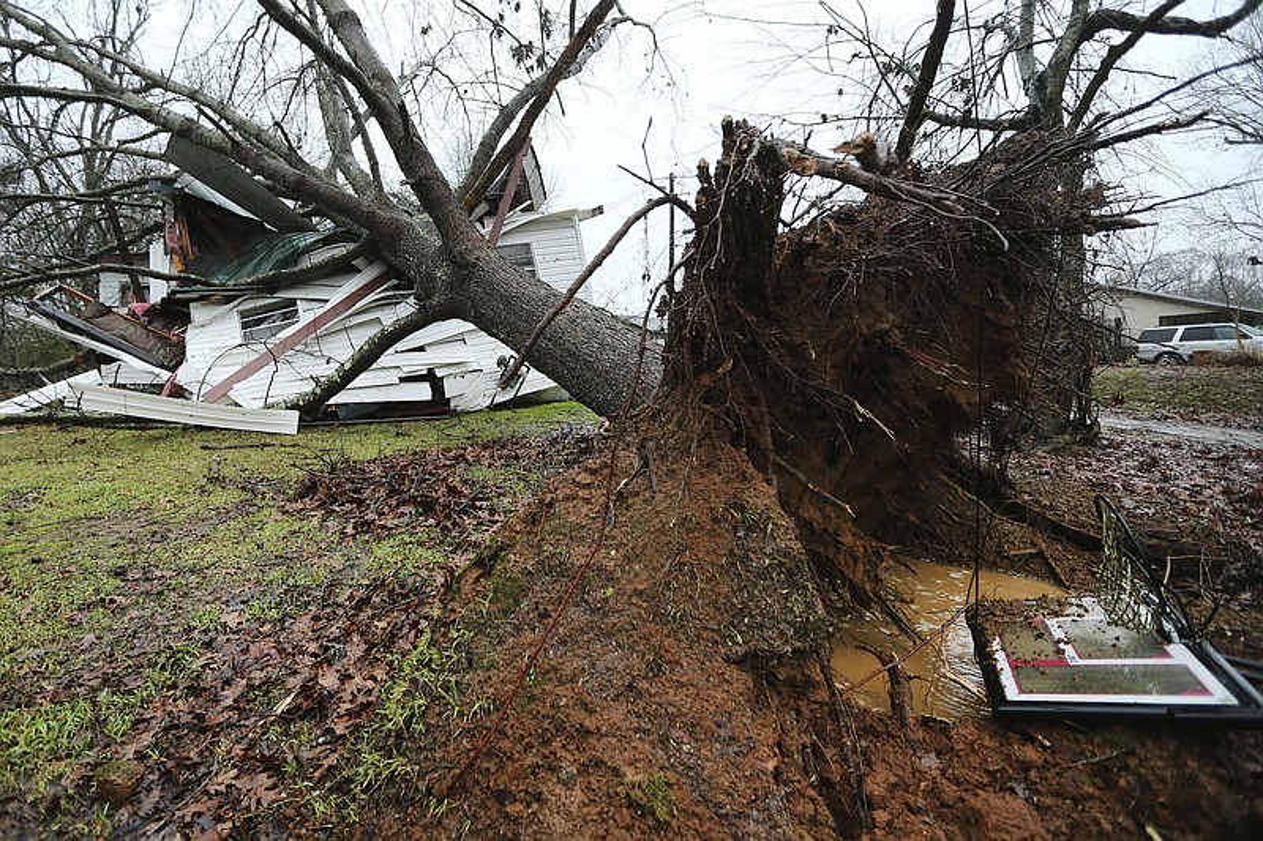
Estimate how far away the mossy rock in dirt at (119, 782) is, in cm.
221.5
